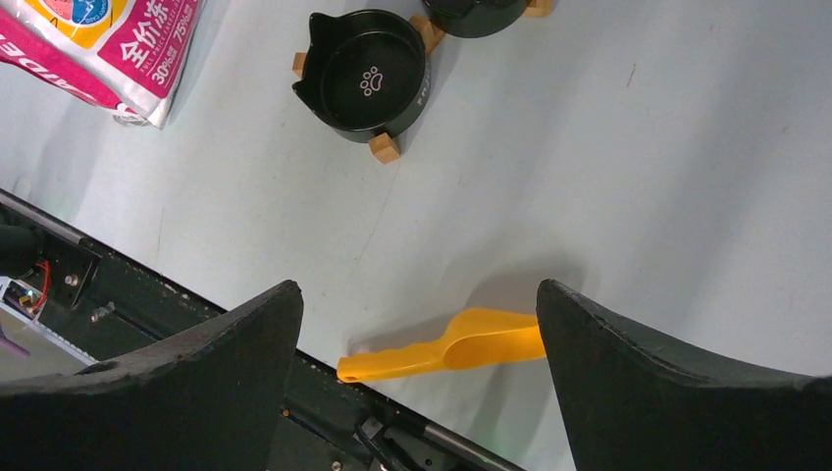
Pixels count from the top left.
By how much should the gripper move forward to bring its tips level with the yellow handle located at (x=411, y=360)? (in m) ~0.079 m
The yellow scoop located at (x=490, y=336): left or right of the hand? right
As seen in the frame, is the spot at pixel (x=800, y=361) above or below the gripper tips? below
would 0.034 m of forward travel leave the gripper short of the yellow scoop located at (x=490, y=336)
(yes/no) yes
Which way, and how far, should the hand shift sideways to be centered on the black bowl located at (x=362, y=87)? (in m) left 0.059 m
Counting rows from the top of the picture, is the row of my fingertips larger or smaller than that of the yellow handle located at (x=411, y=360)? smaller
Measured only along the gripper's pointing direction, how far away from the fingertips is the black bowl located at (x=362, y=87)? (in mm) ~320 mm
